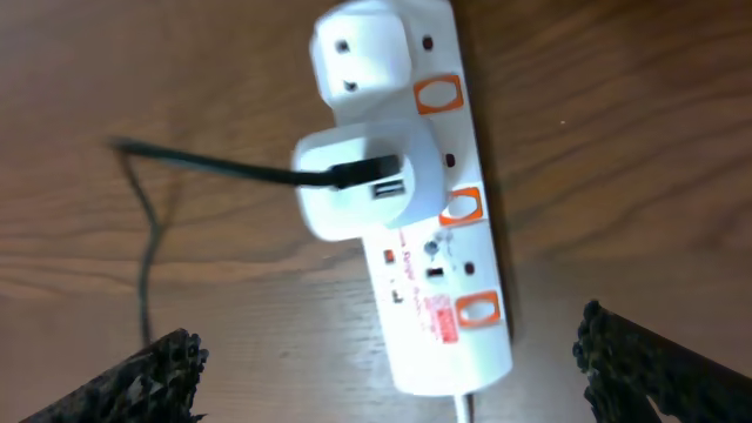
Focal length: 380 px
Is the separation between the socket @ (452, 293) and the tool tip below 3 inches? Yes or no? no
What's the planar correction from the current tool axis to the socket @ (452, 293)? 1.6 inches to the right, 1.8 inches down
